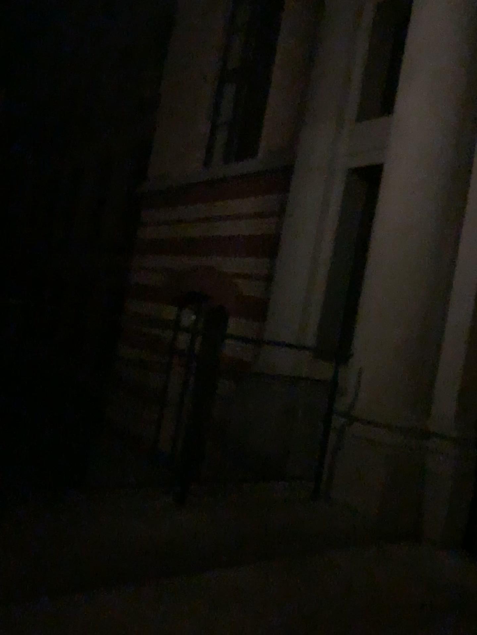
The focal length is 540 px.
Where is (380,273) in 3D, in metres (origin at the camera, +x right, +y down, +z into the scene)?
(1.04, -0.27, 3.90)

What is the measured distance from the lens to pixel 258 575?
2.64 m

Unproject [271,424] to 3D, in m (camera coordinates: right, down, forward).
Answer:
(0.21, 0.73, 3.44)

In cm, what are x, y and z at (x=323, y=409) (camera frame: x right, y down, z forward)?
(59, 69, 373)

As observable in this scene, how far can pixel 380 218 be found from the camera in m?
3.94

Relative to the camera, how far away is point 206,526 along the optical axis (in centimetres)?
283

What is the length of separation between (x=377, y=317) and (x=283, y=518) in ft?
5.13

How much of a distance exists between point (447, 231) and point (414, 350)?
874 mm

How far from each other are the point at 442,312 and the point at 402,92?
64.9 inches

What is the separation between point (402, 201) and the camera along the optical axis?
12.5 feet

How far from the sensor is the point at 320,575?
2762 millimetres

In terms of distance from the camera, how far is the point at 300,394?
141 inches

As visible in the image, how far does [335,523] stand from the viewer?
10.8 ft

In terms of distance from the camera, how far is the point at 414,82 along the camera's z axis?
3893 millimetres

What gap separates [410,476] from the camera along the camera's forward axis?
3.61 m

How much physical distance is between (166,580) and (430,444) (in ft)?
6.66
